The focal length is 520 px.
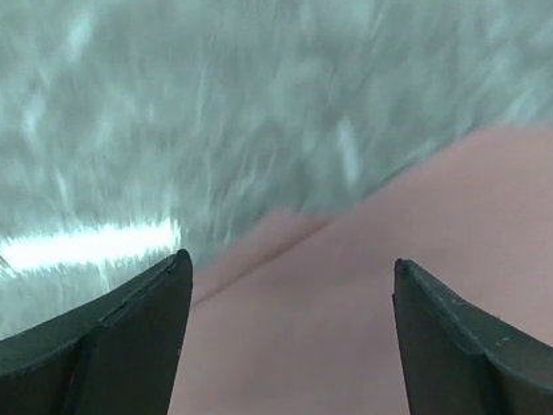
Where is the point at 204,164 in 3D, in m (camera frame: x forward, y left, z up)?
(0.242, 0.033, 0.020)

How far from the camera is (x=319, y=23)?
0.253 meters

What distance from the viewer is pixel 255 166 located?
245mm

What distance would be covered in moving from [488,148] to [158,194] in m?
0.164

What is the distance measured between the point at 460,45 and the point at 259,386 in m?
0.195

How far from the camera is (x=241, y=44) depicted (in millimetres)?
247

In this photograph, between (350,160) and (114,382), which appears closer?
(114,382)

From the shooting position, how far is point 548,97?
0.265 metres

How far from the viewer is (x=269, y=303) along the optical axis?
0.793 feet

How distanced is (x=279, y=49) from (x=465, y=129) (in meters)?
0.102

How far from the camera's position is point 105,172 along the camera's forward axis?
23.7cm

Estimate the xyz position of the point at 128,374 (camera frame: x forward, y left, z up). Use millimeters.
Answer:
(104, 29, -33)

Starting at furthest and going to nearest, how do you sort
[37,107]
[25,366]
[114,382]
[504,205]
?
[504,205] > [37,107] > [114,382] > [25,366]

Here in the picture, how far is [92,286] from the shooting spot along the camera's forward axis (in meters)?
0.233

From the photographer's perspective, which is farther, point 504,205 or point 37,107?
point 504,205

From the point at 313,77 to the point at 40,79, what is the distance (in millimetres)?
123

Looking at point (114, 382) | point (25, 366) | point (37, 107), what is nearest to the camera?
point (25, 366)

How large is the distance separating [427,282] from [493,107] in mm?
176

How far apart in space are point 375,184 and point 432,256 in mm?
46

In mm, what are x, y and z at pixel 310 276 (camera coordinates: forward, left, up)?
(245, -16, -32)

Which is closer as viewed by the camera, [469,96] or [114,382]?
[114,382]

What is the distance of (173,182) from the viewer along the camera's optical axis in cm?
24.0

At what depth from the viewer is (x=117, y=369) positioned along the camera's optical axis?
0.323ft
